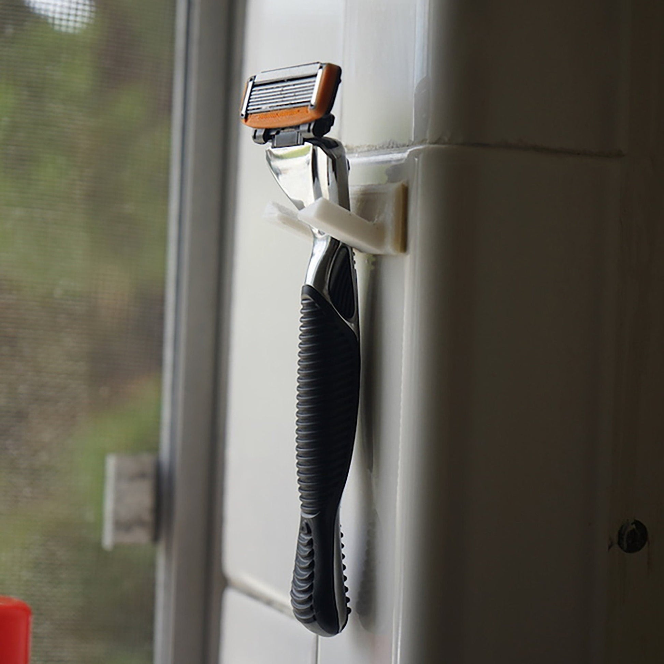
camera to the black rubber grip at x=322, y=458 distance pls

Approximately 37.2 centimetres.

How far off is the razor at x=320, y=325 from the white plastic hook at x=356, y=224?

Approximately 2.6 centimetres.

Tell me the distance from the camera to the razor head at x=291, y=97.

Approximately 37.0 centimetres.

